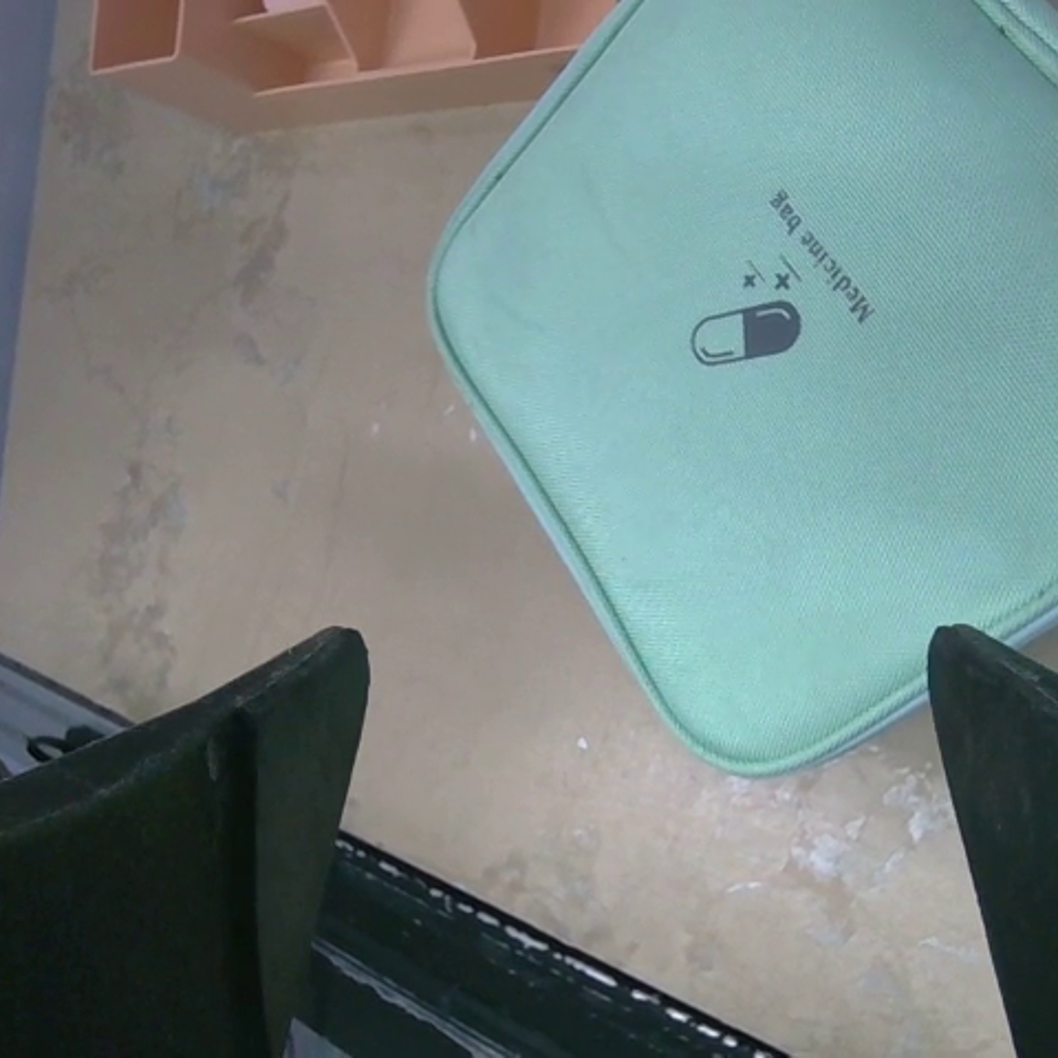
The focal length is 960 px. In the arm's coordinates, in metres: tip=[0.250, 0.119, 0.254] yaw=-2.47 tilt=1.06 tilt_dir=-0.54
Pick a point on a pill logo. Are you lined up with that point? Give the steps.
Pill logo: pixel (739, 336)
Spot straight below the gripper: (1006, 618)
Error right in the image ≈ -0.061 m
Error up in the image ≈ 0.093 m
Image right, in the arm's axes = (cos(yaw), sin(yaw)) = (cos(-2.47), sin(-2.47)) = (-0.783, -0.622)
Image up, in the arm's axes = (-sin(yaw), cos(yaw)) = (0.622, -0.783)
Move = error right * image right + error up * image up = -0.061 * (-0.783, -0.622) + 0.093 * (0.622, -0.783) = (0.106, -0.035) m
Goal = tip + move = (0.250, 0.119) + (0.106, -0.035) = (0.356, 0.084) m
Length of the move = sqrt(0.106^2 + (-0.035)^2) = 0.112 m
Lined up (within 0.02 m)? 0.112 >= 0.02, so no
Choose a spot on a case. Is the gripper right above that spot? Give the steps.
Case: pixel (882, 325)
Spot straight below the gripper: (1006, 618)
Error right in the image ≈ -0.012 m
Error up in the image ≈ 0.089 m
Image right, in the arm's axes = (cos(yaw), sin(yaw)) = (cos(-2.47), sin(-2.47)) = (-0.783, -0.622)
Image up, in the arm's axes = (-sin(yaw), cos(yaw)) = (0.622, -0.783)
Move = error right * image right + error up * image up = -0.012 * (-0.783, -0.622) + 0.089 * (0.622, -0.783) = (0.065, -0.062) m
Goal = tip + move = (0.250, 0.119) + (0.065, -0.062) = (0.315, 0.057) m
Length of the move = sqrt(0.065^2 + (-0.062)^2) = 0.090 m
Lined up (within 0.02 m)? 0.090 >= 0.02, so no
